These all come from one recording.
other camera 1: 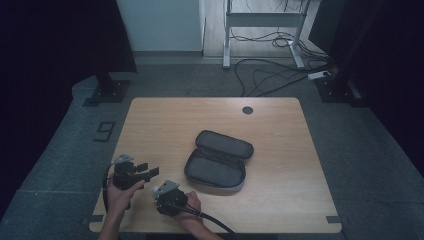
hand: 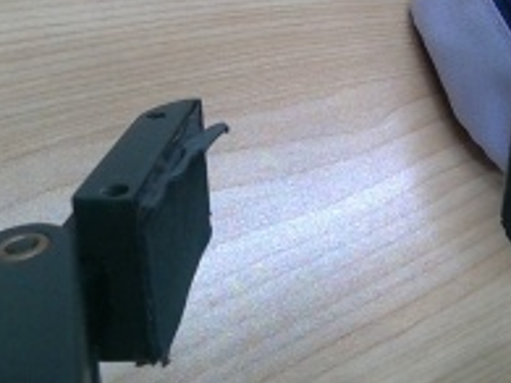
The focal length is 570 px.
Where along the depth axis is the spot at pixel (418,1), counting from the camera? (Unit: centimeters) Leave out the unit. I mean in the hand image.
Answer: 22.7
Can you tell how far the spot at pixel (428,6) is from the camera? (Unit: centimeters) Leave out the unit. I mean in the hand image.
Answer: 21.9
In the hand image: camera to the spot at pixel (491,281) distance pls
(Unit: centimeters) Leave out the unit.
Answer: 18.4
